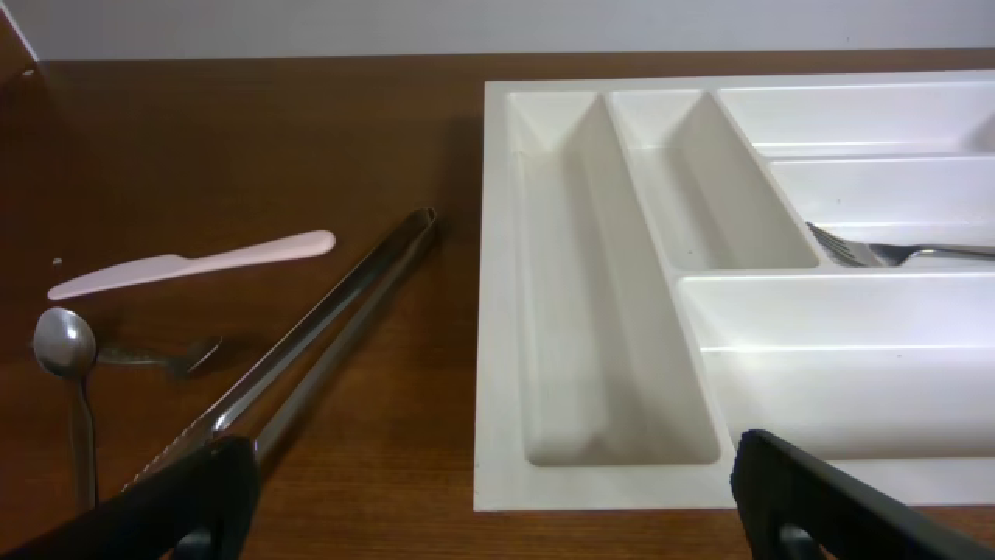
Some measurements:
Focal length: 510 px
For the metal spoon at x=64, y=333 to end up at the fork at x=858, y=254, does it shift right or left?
Right
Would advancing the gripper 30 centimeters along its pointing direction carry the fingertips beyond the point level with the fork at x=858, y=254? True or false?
True
